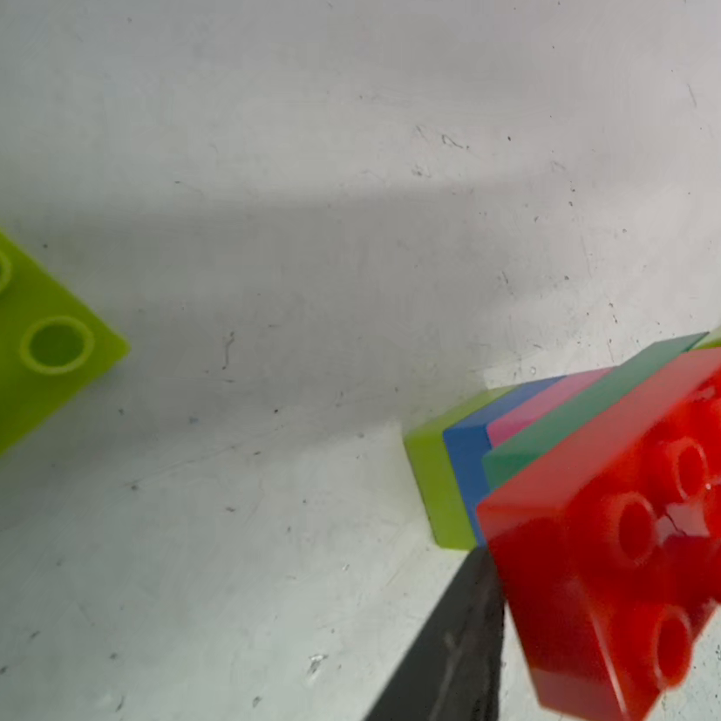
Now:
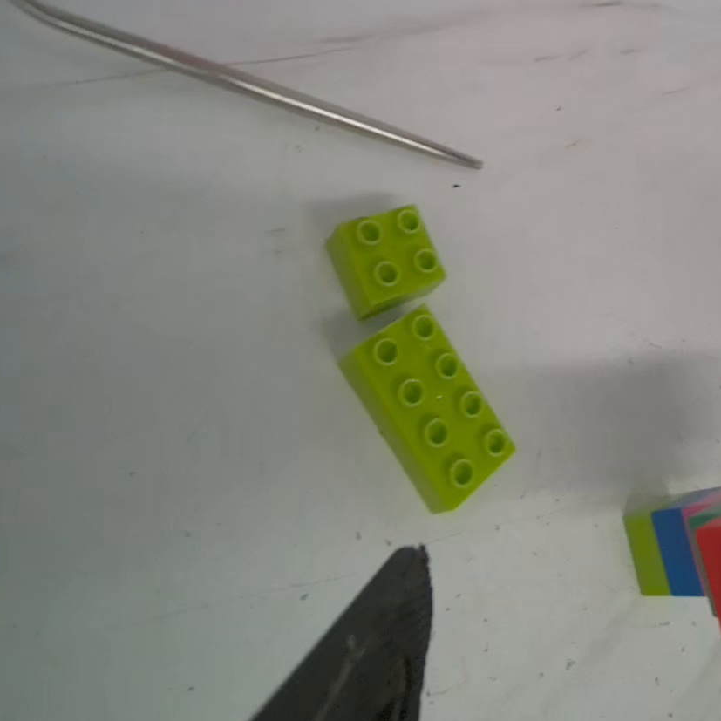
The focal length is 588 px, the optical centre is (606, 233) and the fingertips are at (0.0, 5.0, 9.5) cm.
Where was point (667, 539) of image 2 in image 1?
[468, 474]
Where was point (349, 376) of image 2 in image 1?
out of view
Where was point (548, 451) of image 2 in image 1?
[252, 331]
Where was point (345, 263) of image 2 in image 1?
out of view
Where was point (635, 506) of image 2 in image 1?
[422, 417]
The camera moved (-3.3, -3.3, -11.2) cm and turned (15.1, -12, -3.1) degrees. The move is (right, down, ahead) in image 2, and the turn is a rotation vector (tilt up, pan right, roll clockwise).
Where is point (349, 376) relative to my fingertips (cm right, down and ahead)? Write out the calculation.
In image 1: out of view, so can't triangulate
Depth by eye ≈ 21.6 cm
Right of the camera ≈ -9.5 cm
Down from the camera ≈ 4.9 cm
Offset = (right, down, depth) − fingertips = (-9.5, 4.9, 21.6) − (0.0, 5.0, 9.5) = (-9.5, -0.1, 12.1) cm
Is that point where the fingertips would close? no
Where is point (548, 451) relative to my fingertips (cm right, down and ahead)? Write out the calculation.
In image 1: (252, 331)
Lens distortion: small
Corrected for the turn = (252, 331) rotated by (-15.1, 12, 3.1) degrees = (376, 467)
Disparity in x = 376 − 548 = -172 px
Pixels from centre = 376 − 606 = -230 px
Depth = (focal length × move right − pixels from centre × move ahead) / disparity = (588 × (-3.3) − (-230) × (-11.2)) / (-172) = (-1940.4 − 2576) / (-172) = -4516.4 / (-172) = 26.3 cm
Right of the camera ≈ -2.6 cm
Down from the camera ≈ 9.1 cm
Offset = (right, down, depth) − fingertips = (-2.6, 9.1, 26.3) − (0.0, 5.0, 9.5) = (-2.6, 4.1, 16.8) cm
Is that point where the fingertips would close? no
